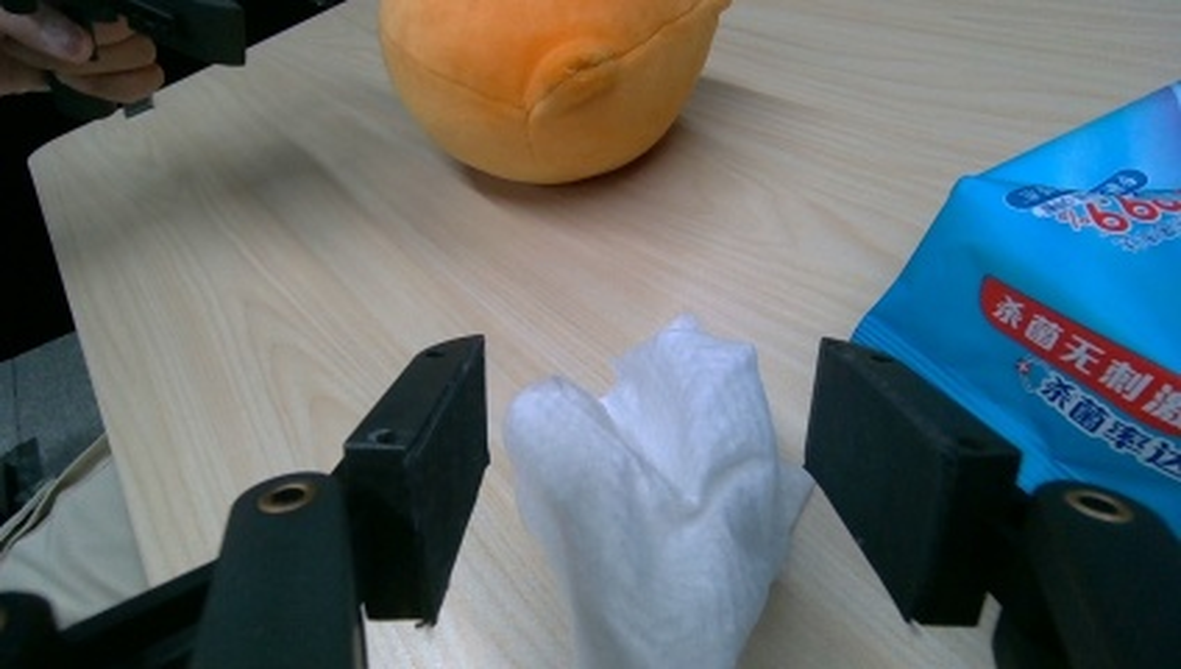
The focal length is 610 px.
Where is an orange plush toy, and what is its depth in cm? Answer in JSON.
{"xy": [544, 85], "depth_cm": 21.3}
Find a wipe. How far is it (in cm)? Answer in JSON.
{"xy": [661, 494], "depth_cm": 11.1}
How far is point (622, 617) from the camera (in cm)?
10.1
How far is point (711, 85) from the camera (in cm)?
31.4
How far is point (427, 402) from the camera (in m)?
0.079
